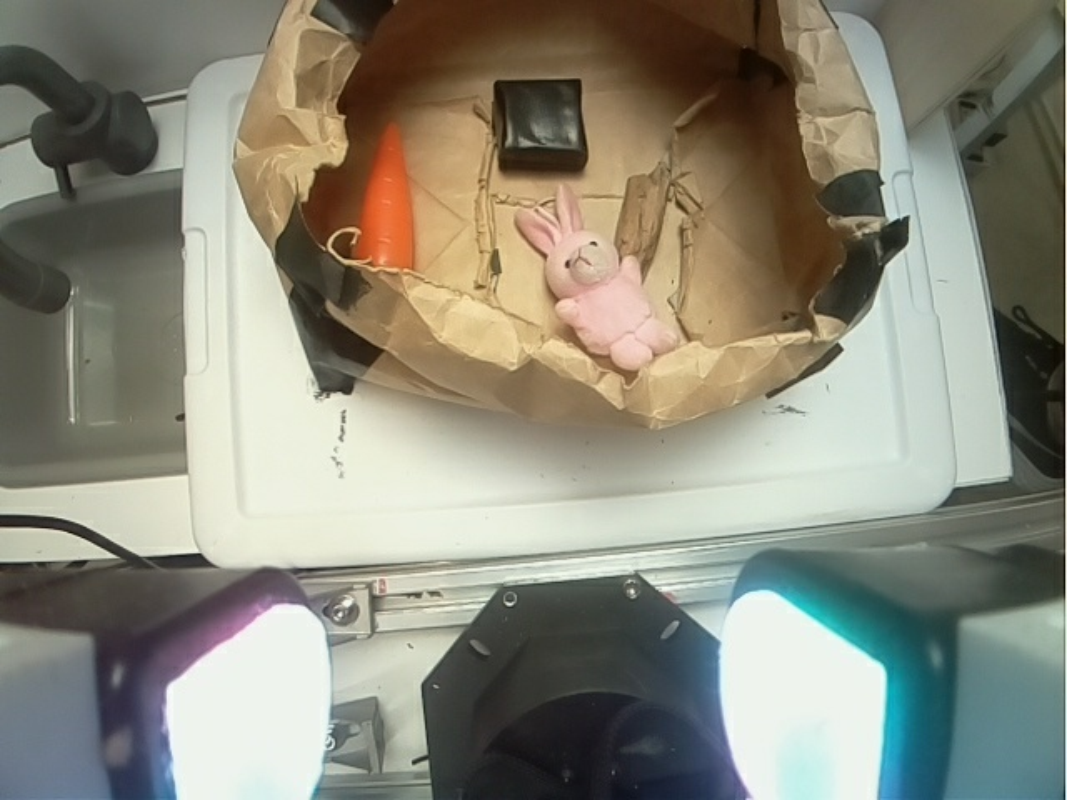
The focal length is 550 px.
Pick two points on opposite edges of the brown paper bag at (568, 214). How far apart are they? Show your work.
Actual span: about 22.7 cm
Edges: (250, 214), (882, 214)
Span in the image = 882 - 250 = 632 px
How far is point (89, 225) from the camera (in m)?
0.312
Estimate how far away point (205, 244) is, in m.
0.300
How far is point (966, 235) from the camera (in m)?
0.292
